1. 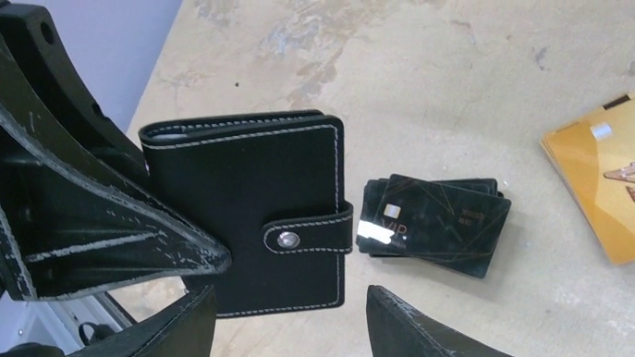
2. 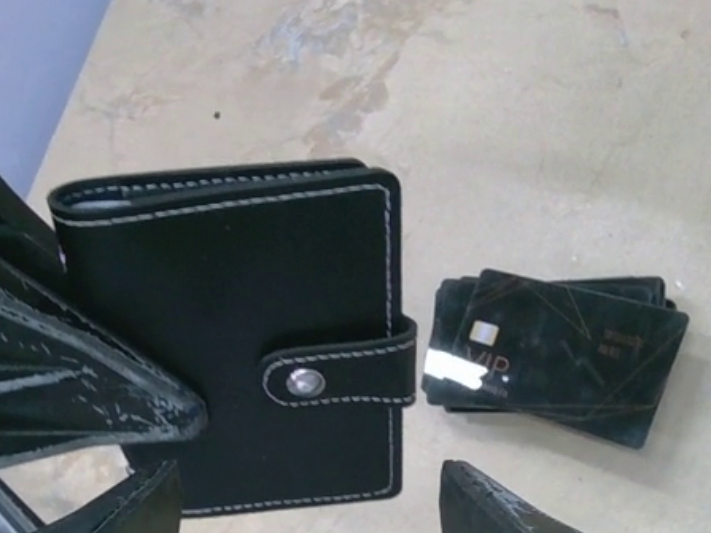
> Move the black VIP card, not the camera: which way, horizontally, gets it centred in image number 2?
left
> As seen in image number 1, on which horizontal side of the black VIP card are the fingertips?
left
